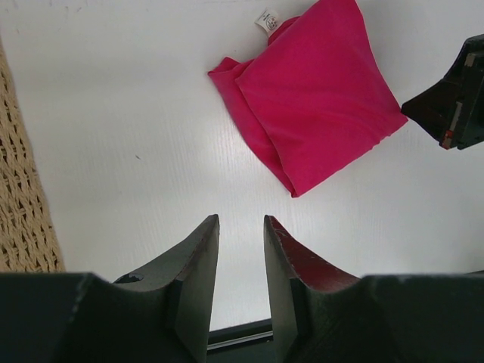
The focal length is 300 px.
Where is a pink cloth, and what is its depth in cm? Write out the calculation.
Pixel: (311, 105)
Edge pixels: (244, 138), (374, 59)
Span in the image = sqrt((374 - 244)**2 + (138 - 59)**2) = 152 px
Physical span ~ 17.9 cm
Distance from the camera = focal length * physical span / span in the image = 300 * 17.9 / 152 = 35.3 cm
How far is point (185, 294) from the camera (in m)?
0.071
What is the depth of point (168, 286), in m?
0.064
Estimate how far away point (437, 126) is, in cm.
32.0
